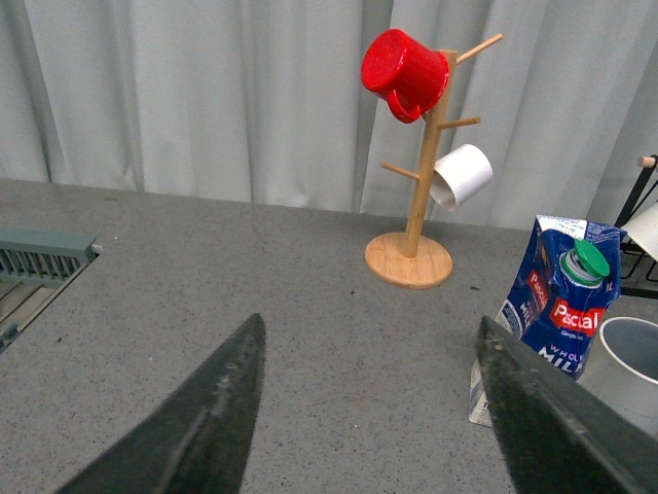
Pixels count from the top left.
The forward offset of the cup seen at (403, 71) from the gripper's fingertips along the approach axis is 36.4 cm.
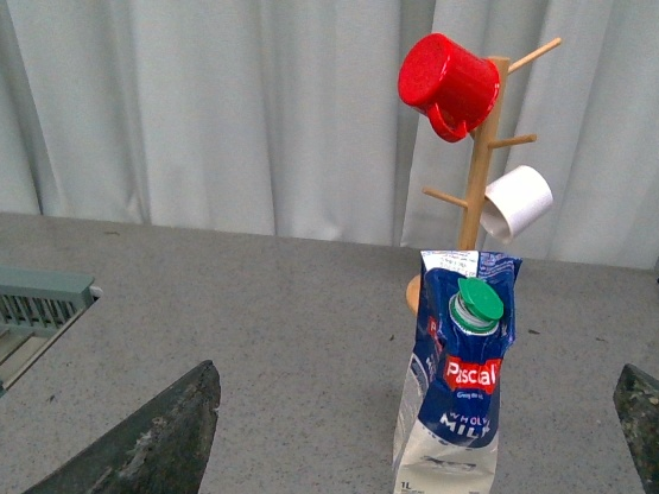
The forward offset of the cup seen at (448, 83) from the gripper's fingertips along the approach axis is 36.4 cm.
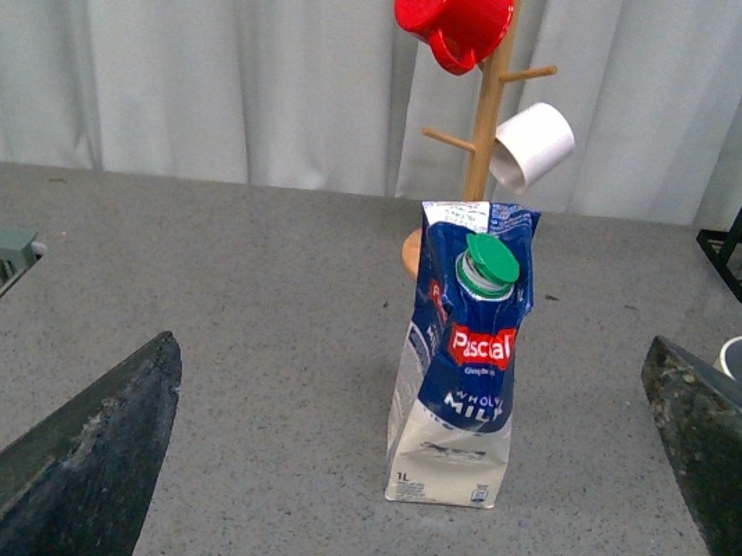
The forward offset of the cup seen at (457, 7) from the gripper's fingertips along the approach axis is 36.7 cm.
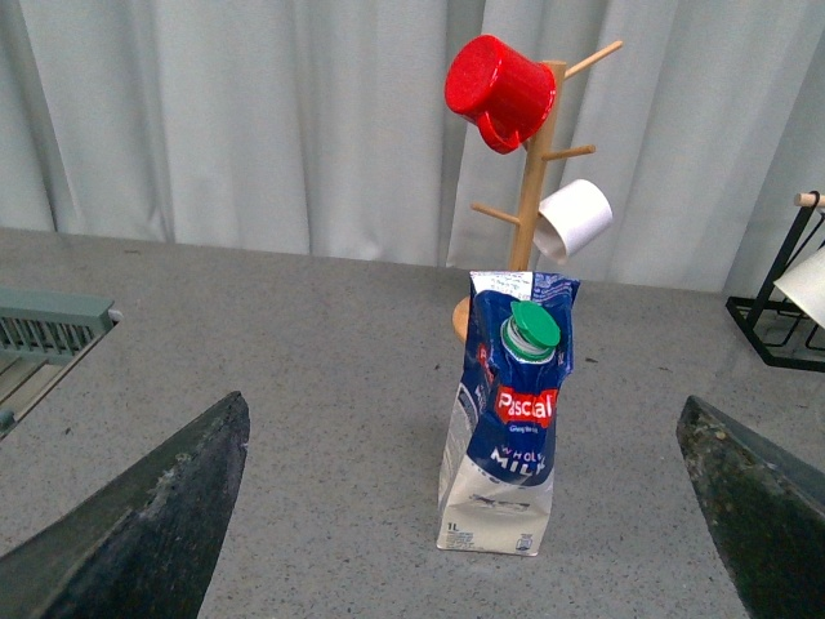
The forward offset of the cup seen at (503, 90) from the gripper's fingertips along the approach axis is 36.4 cm.
